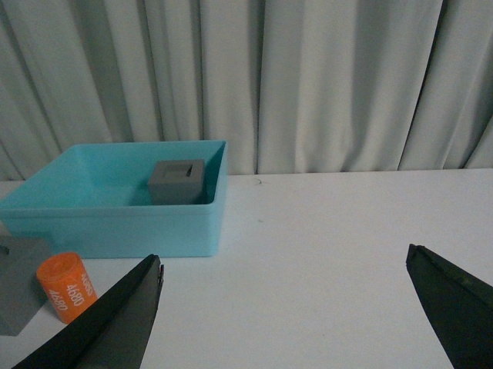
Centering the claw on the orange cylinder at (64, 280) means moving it 21.3 cm to the left and 19.1 cm down.
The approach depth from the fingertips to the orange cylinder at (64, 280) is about 16.7 cm.
